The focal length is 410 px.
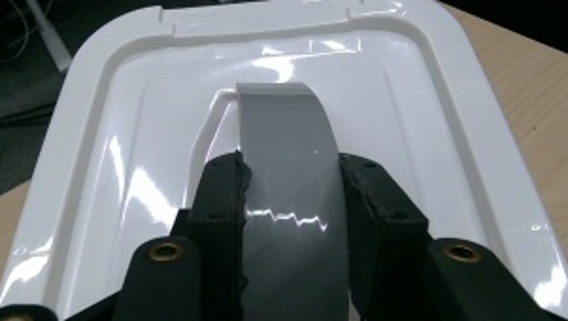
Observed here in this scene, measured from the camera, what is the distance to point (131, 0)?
1.949 m

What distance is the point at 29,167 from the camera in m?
1.276

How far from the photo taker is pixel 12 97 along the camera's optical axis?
1512 mm

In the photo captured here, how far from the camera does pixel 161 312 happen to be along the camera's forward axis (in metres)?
0.056

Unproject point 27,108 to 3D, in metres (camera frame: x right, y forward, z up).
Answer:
(-0.958, 1.464, 0.194)

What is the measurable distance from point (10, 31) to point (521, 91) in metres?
2.012

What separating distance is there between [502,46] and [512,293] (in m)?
0.519

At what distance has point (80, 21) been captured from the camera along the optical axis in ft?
6.060

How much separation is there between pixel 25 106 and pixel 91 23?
22.17 inches

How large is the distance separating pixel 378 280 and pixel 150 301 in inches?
1.70

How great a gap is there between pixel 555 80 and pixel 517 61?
0.147ft

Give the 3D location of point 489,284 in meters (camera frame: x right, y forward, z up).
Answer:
(0.032, 0.065, -0.019)

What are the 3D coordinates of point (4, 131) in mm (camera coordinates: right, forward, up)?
(-999, 1394, 105)

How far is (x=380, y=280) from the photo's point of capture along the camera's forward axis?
3.12 inches

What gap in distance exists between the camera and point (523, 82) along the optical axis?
462 mm

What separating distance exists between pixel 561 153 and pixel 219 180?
41.0 cm

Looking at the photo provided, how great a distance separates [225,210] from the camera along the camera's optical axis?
0.079 m

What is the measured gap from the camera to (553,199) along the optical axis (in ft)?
1.196
